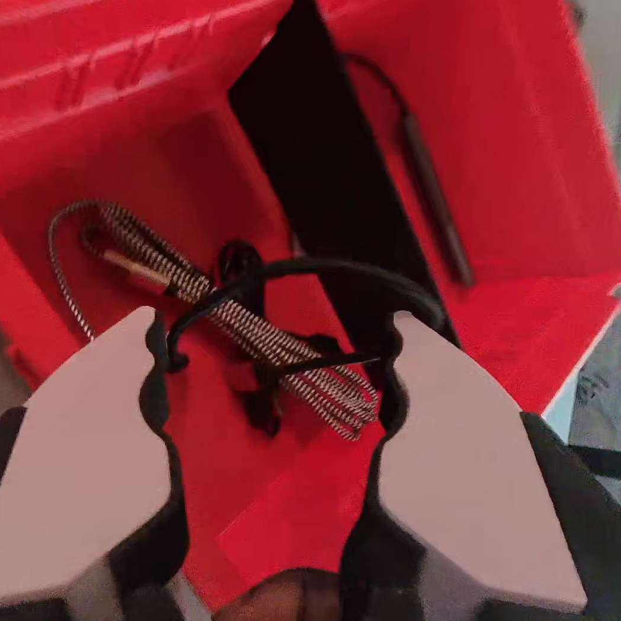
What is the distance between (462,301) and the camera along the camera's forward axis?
1.145 ft

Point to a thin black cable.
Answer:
[297,266]

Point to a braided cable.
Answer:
[241,322]

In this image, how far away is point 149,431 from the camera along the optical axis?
81mm

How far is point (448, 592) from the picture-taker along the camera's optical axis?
2.49 inches

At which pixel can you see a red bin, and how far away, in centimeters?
[137, 62], 16.2 centimeters

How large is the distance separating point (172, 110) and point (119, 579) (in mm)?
209

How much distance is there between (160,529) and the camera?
6.6 cm

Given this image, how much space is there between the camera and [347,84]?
0.197m

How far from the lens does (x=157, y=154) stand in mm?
232

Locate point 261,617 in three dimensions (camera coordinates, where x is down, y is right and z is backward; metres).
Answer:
(0.080, -0.013, -0.118)

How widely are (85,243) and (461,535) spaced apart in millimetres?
190

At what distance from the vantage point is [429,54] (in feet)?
1.009

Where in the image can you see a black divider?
(322,155)

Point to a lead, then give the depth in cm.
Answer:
[433, 198], 33.3 cm

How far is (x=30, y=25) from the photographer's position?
115 mm

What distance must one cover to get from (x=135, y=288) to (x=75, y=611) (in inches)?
6.87

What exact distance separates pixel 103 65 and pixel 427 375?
0.445 ft

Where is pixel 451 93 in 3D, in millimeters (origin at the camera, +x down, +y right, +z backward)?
(-131, 84, -311)
